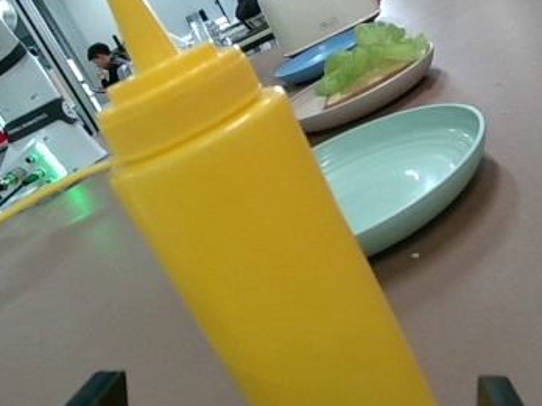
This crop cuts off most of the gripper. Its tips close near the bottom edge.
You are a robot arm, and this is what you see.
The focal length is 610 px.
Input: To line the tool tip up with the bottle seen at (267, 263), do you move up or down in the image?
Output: Looks like up.
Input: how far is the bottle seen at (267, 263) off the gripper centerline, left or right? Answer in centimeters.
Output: That's 0.8 cm left.
